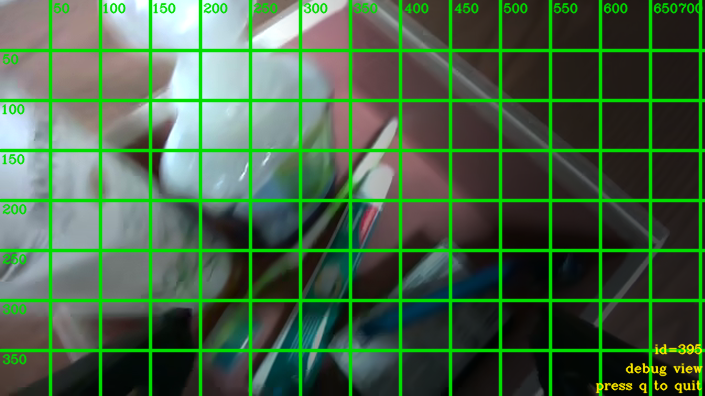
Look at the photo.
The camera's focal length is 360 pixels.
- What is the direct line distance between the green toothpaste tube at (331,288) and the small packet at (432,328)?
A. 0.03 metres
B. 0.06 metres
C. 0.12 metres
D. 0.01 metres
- B.
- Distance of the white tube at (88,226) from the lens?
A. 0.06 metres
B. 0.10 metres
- B.
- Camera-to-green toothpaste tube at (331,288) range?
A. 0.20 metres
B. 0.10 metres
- A.
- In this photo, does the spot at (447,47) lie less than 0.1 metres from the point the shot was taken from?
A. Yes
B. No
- B.
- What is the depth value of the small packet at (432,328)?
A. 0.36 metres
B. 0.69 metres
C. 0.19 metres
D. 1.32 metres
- C.
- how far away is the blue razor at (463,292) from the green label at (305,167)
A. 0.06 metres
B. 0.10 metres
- B.
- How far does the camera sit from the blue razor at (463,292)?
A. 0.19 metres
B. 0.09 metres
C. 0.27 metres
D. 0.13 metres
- A.
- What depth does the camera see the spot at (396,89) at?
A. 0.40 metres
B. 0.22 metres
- B.
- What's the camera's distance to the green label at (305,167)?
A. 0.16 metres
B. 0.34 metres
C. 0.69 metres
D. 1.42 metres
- A.
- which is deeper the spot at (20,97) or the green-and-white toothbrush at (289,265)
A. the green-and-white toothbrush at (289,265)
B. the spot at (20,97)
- A.
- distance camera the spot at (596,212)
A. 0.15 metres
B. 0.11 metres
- A.
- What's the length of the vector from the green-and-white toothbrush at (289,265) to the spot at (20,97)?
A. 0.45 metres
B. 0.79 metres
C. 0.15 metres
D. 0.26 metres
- C.
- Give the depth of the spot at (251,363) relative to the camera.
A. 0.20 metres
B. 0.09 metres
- A.
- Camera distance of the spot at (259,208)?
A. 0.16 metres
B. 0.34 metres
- A.
